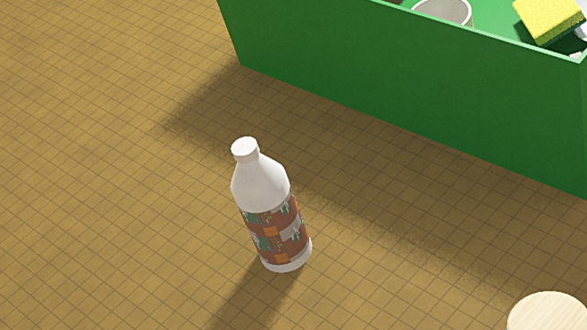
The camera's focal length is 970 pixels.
Estimate how far the sponge at (549, 13) lies from the spot at (274, 74) in the physical scene. -> 0.41 m.
Estimate the distance from the camera to the sponge at (549, 13). -> 1.34 m.
How far is the bottle at (269, 208) from me, looking through this camera? -> 1.13 m.
Distance of the spot at (55, 105) from the lens? -> 1.58 m.
Estimate the distance from the camera to the spot at (302, 254). -> 1.21 m.
Range to the spot at (312, 26)? -> 1.32 m.
